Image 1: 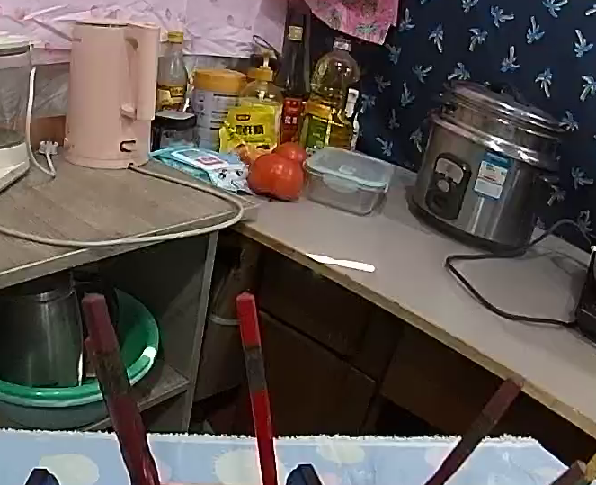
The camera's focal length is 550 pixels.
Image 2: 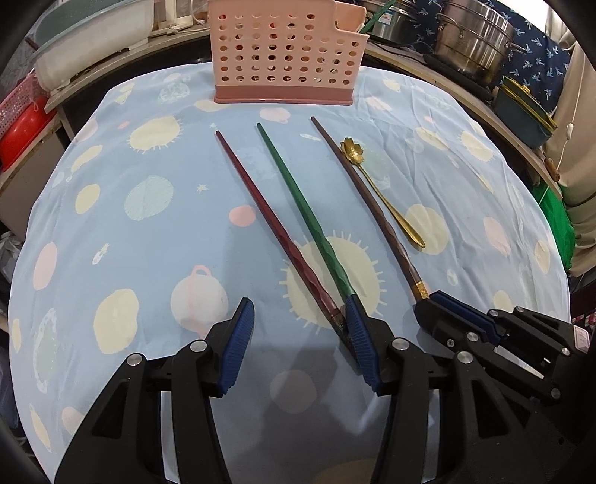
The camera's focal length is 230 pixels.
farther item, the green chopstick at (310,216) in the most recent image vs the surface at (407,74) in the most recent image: The surface at (407,74) in the most recent image
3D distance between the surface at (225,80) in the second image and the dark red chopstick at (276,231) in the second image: 22.1 centimeters
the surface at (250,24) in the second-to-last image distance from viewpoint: 121.6 centimeters
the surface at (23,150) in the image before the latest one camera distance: 75.7 centimeters
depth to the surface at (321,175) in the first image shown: 95.2 centimeters
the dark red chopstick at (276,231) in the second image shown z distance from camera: 15.2 centimeters
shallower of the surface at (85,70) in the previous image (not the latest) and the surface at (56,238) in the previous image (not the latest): The surface at (56,238) in the previous image (not the latest)
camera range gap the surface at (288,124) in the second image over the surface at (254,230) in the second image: 6.9 centimeters
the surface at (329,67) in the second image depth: 21.7 centimeters
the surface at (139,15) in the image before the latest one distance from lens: 98.6 centimeters
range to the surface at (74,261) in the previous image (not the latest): 58.8 centimeters
